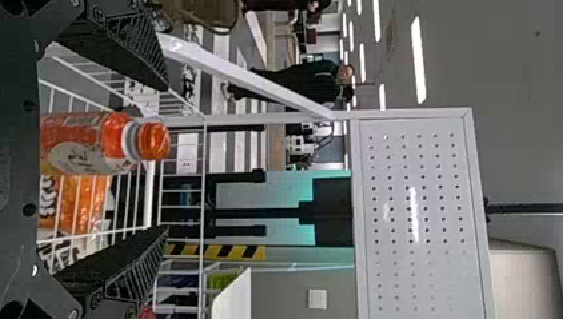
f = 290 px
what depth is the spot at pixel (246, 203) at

Relative to the camera, the spot at pixel (246, 203) sits at a depth of 2.3 m.

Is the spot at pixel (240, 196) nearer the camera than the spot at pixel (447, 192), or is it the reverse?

Looking at the spot at pixel (240, 196) and the spot at pixel (447, 192), the camera sits closer to the spot at pixel (447, 192).

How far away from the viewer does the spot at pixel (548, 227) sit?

The range from the camera to the spot at pixel (548, 227) is 1.9 m.

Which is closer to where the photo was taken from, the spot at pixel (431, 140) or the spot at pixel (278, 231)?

Of the spot at pixel (431, 140) and the spot at pixel (278, 231), the camera is closer to the spot at pixel (431, 140).

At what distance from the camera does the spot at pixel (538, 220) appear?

The camera sees the spot at pixel (538, 220) at a depth of 2.0 m.

